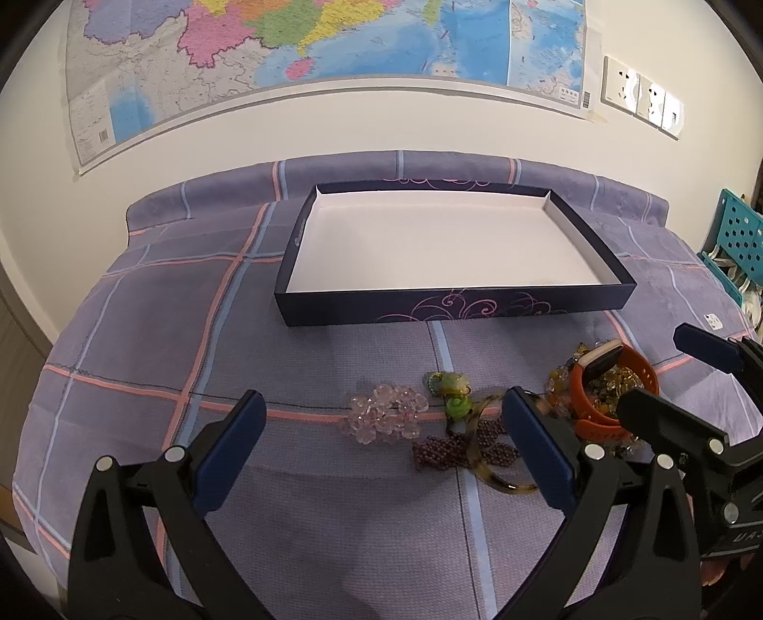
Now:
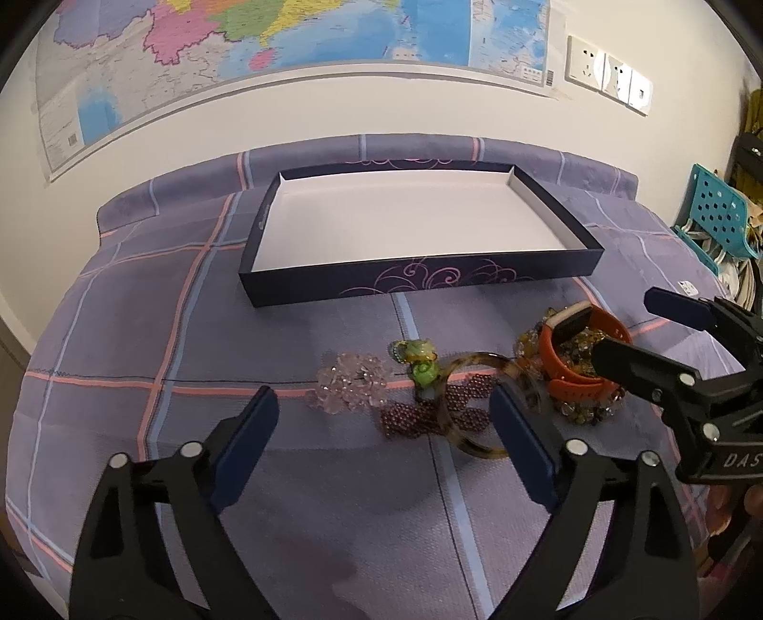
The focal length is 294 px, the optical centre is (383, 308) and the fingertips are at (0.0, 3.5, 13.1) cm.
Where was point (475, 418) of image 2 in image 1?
[503, 453]
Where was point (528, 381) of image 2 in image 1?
[556, 418]
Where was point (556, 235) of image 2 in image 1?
[590, 267]
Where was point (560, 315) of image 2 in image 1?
[592, 353]
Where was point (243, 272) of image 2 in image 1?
[279, 291]
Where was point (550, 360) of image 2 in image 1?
[578, 399]
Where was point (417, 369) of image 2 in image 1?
[450, 403]
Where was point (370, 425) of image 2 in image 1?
[401, 456]
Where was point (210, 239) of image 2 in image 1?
[242, 250]
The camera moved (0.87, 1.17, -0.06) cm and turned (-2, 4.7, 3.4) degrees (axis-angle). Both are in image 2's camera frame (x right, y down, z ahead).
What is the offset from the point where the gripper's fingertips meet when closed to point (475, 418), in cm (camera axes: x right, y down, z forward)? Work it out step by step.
Same point in image 1: (503, 453)
Lens distortion: too large to triangulate
Estimated depth ~ 14.4 cm
Right of the camera ~ 4.9 cm
Down from the camera ~ 5.9 cm
Offset = (right, down, depth) - fingertips = (4.9, 5.9, 14.4) - (0.0, 3.5, 13.1) = (4.9, 2.4, 1.3) cm
Between the fingers? no
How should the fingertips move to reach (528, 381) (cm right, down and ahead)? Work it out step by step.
Same point in image 1: (556, 418)
Lens distortion: too large to triangulate
Estimated depth ~ 15.1 cm
Right of the camera ~ 8.4 cm
Down from the camera ~ 4.2 cm
Offset = (right, down, depth) - fingertips = (8.4, 4.2, 15.1) - (0.0, 3.5, 13.1) = (8.4, 0.7, 2.0) cm
Between the fingers? no
